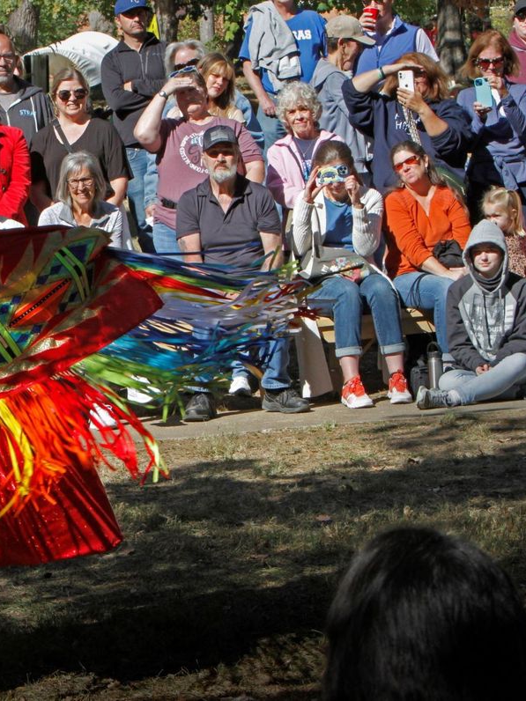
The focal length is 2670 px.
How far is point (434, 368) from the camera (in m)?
16.234
